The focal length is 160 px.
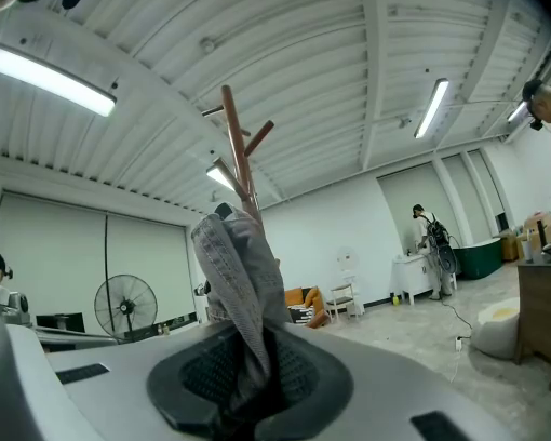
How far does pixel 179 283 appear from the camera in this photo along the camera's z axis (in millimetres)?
3879

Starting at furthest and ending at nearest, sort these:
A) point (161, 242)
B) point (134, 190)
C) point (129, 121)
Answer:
point (161, 242) > point (134, 190) > point (129, 121)

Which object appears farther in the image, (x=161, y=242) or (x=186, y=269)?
(x=186, y=269)

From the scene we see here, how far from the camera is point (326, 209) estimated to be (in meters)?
4.613

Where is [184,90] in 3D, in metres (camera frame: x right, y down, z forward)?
(-1.058, -1.651, 1.572)

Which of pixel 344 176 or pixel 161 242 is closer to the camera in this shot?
pixel 161 242

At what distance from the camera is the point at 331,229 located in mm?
4459

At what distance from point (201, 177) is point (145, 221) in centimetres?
187.0

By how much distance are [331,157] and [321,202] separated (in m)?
1.324

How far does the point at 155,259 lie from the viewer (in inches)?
132.79

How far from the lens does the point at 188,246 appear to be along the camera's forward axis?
450.7 centimetres

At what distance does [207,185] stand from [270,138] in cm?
185.0

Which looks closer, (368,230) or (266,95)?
(266,95)

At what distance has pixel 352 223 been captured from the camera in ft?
14.165

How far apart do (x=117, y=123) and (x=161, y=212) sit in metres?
2.533

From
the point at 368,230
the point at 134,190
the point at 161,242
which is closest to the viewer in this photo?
the point at 134,190

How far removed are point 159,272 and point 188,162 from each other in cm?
282.0

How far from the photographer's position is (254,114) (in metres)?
2.272

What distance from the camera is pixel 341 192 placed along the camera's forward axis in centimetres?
456.4

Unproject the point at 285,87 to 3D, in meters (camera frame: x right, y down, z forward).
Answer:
(0.187, -1.834, 1.967)

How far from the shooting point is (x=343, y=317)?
3.613 meters

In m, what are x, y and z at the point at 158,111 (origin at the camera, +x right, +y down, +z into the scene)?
(-1.505, -1.514, 1.678)

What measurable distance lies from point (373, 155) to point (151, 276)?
21.062 feet
